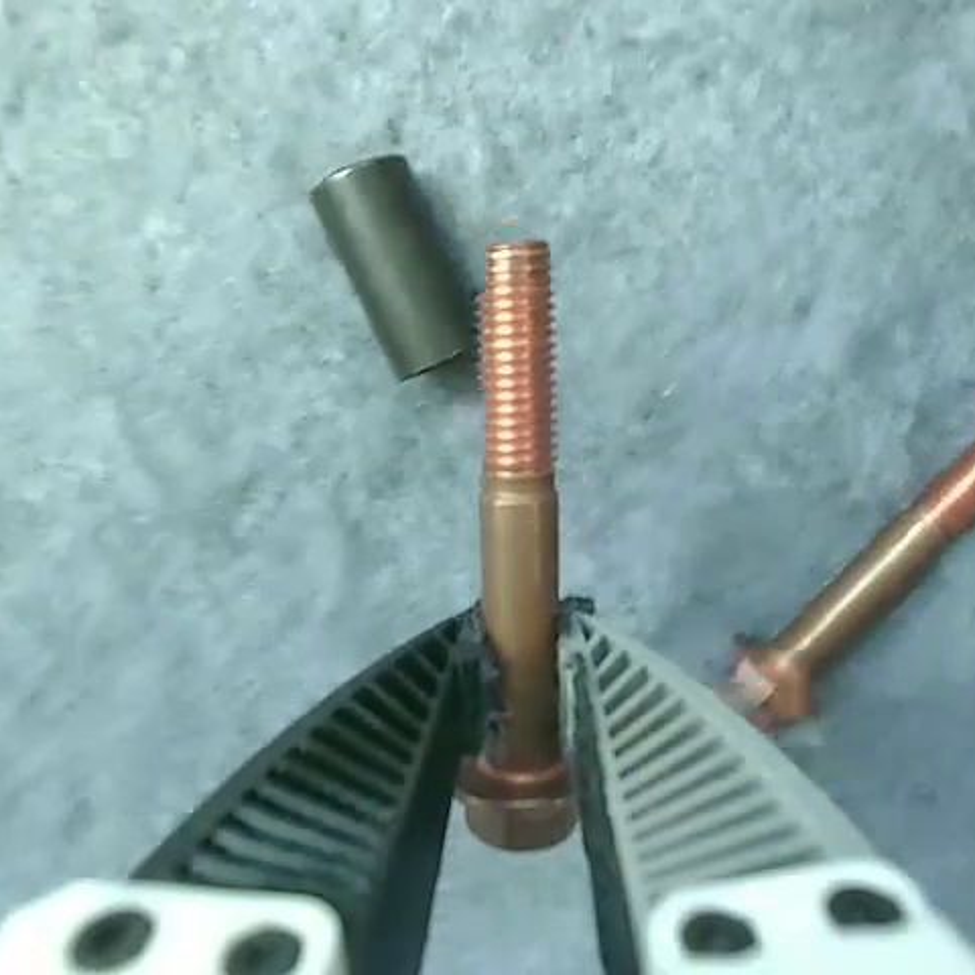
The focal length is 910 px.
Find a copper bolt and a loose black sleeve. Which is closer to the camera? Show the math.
Copper bolt: at (518, 506), depth ≈ 10.9 cm
Loose black sleeve: at (391, 263), depth ≈ 14.7 cm
Comparison: 10.9 < 14.7
Closer: copper bolt
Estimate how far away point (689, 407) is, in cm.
16.1
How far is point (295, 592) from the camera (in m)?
0.177
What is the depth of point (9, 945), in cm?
6.8
